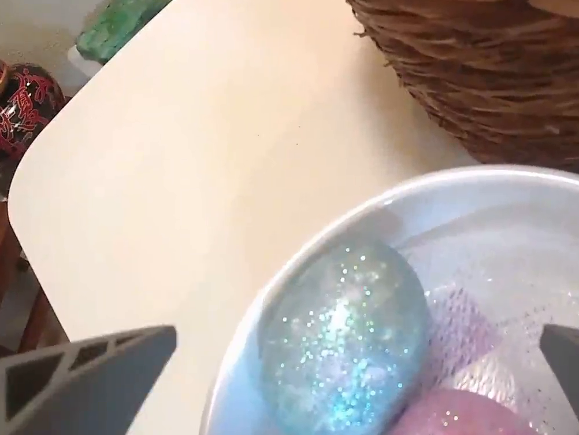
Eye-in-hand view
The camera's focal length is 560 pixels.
The glittery blue egg at (343, 333) has a width of 42 mm.
The glittery blue egg at (343, 333) lies at roughly 132 mm from the camera.
